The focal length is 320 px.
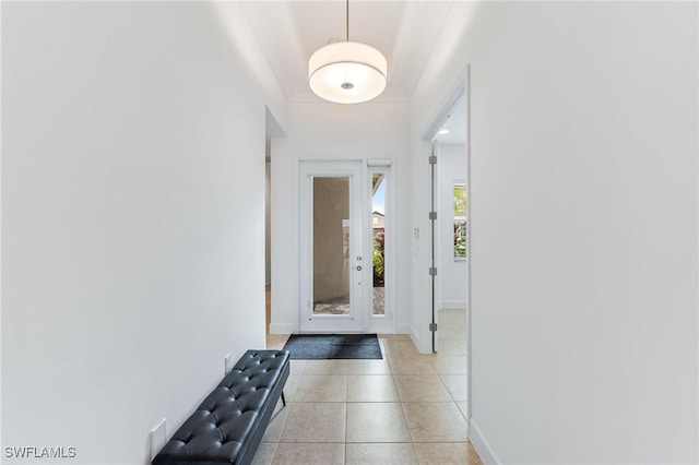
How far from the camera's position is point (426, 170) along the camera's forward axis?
3703mm

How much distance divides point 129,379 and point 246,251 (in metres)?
1.46

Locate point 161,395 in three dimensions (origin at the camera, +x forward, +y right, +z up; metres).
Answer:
(1.45, -0.86, -0.75)

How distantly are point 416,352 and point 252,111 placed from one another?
308 cm

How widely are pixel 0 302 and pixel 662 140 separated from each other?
1764 millimetres

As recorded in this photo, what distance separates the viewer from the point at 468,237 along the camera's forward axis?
216cm

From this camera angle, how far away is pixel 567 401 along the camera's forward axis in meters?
1.20

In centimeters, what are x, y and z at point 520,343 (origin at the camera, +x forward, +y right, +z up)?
(152, 82, -53)

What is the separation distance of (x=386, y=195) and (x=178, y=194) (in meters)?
3.12

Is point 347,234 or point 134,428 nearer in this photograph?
point 134,428

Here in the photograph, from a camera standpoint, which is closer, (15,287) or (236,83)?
(15,287)

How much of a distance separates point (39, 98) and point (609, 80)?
1.71 m

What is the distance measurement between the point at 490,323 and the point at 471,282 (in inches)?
13.7

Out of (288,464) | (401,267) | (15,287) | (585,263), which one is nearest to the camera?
(15,287)

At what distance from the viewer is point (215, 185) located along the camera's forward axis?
2064mm

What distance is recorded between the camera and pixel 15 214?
0.86 m

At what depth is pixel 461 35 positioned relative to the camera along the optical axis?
231 centimetres

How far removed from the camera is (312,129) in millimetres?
4312

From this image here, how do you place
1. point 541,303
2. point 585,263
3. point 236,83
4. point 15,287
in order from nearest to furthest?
point 15,287
point 585,263
point 541,303
point 236,83

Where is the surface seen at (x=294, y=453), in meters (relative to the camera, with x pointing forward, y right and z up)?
(2.02, -0.35, -1.40)

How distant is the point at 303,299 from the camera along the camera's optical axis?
4.38 m

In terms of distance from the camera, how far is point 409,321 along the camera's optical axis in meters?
4.30
